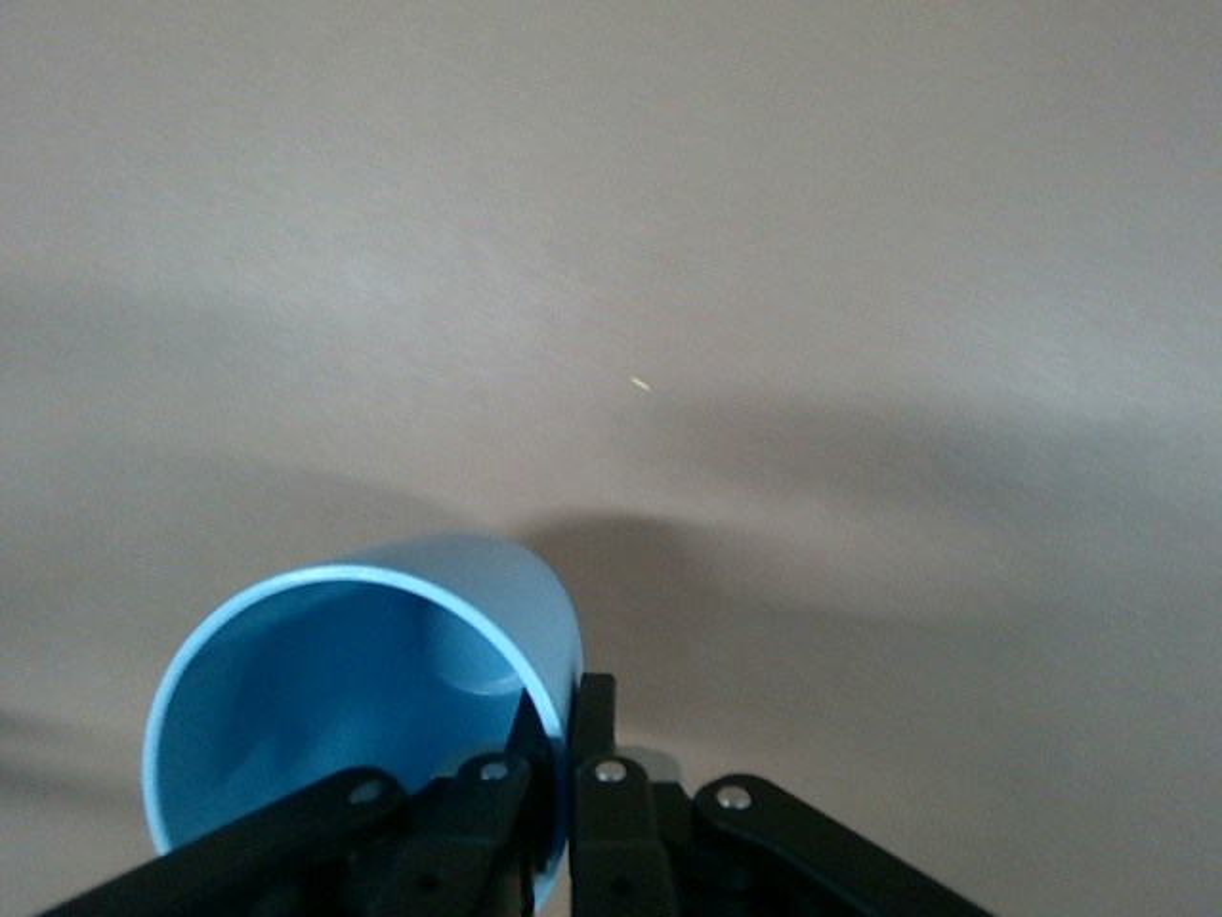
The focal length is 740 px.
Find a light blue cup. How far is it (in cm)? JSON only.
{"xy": [392, 658], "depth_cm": 20.7}
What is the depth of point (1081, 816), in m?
0.262
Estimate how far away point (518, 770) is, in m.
0.119
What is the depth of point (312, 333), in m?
0.257
